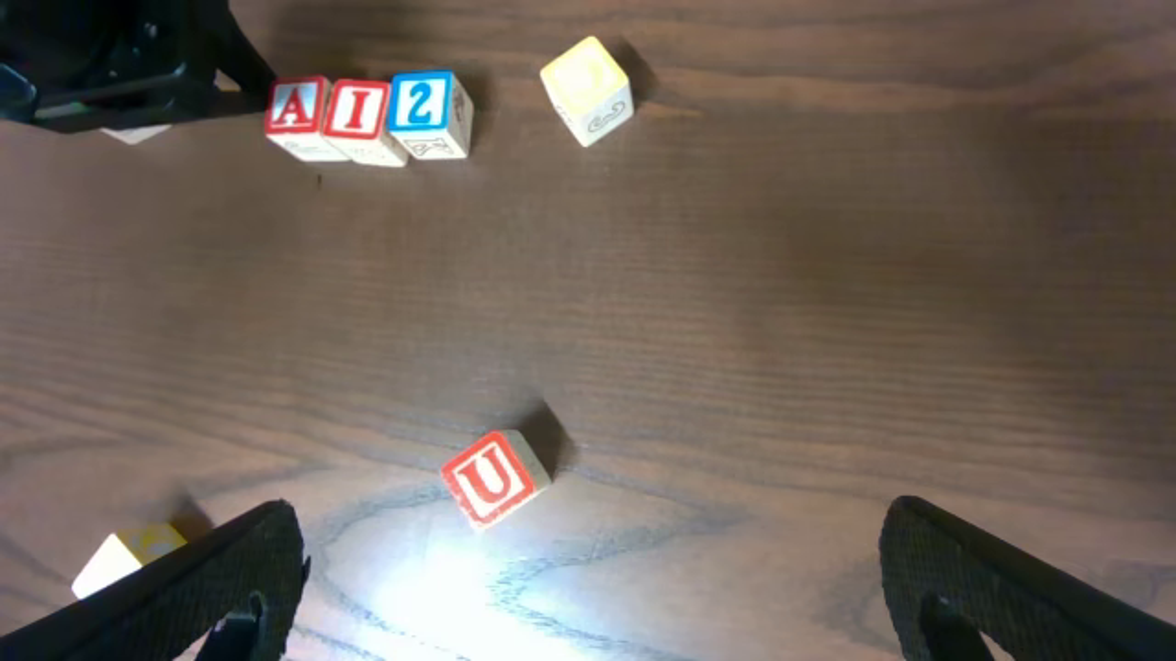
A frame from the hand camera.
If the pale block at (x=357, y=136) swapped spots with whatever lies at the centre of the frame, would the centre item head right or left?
left
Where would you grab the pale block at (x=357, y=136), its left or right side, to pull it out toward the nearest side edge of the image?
left
